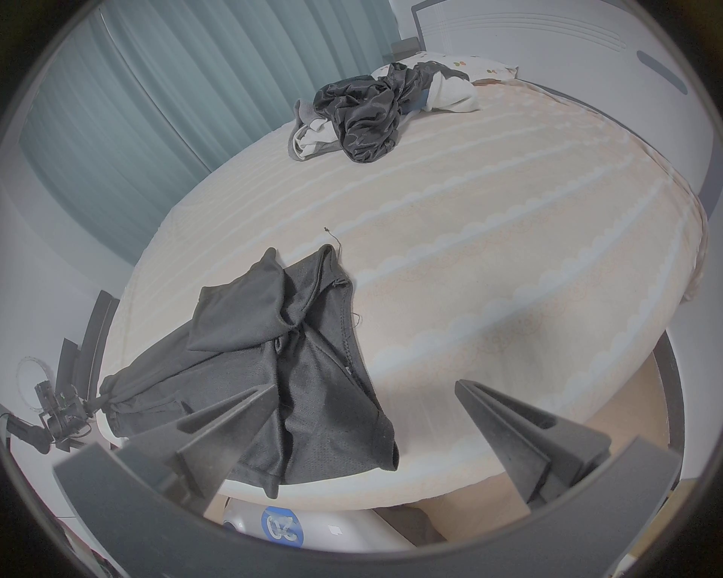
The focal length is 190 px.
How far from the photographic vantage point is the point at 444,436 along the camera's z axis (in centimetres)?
10.0

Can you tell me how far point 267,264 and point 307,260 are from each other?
0.204 feet

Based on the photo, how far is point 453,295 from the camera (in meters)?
0.14

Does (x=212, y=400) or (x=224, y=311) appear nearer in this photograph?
(x=212, y=400)

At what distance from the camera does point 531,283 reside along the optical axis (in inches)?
4.87

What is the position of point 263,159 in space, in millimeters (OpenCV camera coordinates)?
(-325, -435, 536)

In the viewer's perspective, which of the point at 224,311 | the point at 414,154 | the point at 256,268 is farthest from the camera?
the point at 414,154

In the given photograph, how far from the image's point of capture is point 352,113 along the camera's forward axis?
256 millimetres

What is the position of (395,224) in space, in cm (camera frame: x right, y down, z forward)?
(3.6, -6.9, 19.8)

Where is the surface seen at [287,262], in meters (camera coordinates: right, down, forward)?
(-0.087, -0.033, 0.222)

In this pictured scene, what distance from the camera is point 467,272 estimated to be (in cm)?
14.7

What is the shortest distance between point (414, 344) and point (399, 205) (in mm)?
155

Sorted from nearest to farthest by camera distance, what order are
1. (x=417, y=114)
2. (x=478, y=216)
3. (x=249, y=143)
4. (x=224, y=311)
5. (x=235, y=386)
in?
(x=235, y=386), (x=478, y=216), (x=224, y=311), (x=417, y=114), (x=249, y=143)

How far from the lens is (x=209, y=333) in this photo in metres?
0.18

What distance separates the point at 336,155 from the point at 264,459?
0.46m

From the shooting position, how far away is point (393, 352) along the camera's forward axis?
137 mm

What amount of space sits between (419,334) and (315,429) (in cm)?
9.9

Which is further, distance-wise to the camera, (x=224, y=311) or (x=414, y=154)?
(x=414, y=154)

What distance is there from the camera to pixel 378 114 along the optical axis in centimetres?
26.3

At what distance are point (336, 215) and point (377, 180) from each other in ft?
0.26

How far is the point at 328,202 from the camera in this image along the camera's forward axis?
0.842 feet

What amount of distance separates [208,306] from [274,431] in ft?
0.61

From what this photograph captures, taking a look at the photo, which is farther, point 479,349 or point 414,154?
point 414,154
